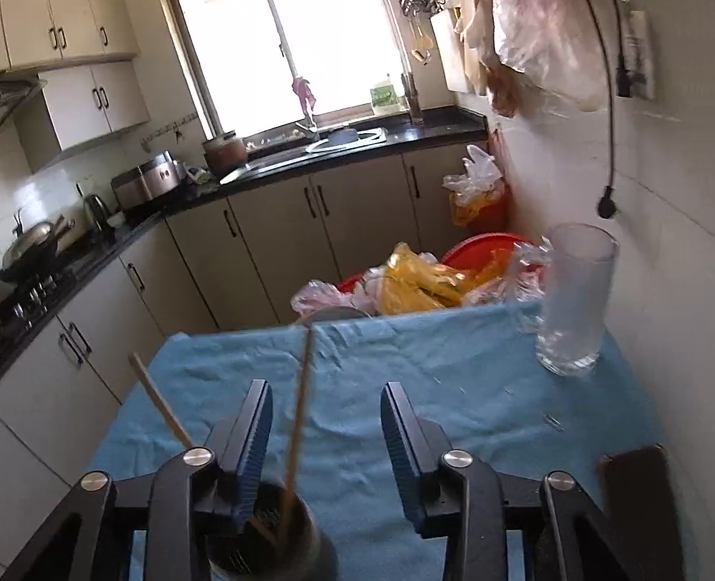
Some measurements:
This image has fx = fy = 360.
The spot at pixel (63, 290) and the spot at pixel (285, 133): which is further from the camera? spot at pixel (285, 133)
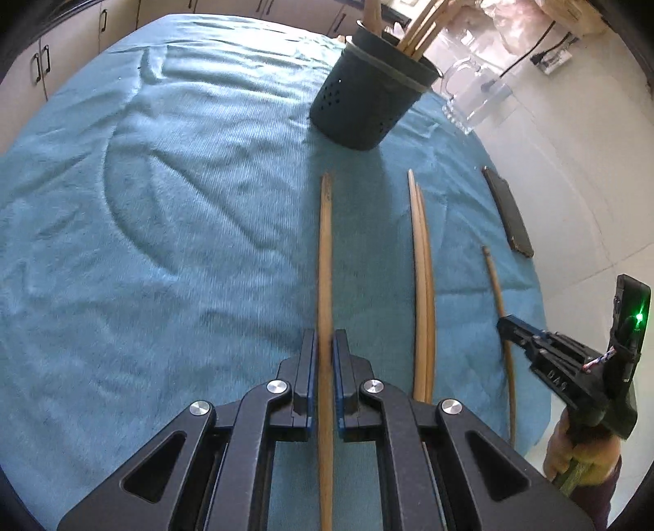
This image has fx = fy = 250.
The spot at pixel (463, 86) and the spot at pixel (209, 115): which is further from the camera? spot at pixel (463, 86)
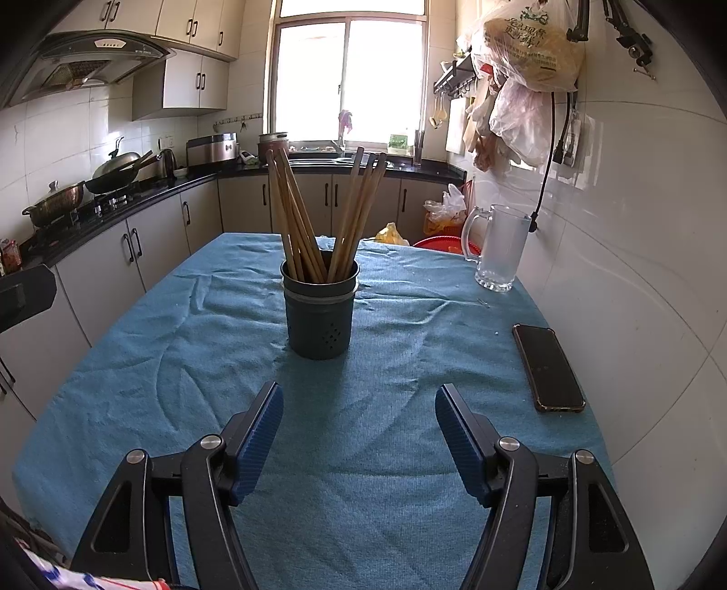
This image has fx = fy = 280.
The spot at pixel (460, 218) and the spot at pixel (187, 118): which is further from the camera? spot at pixel (187, 118)
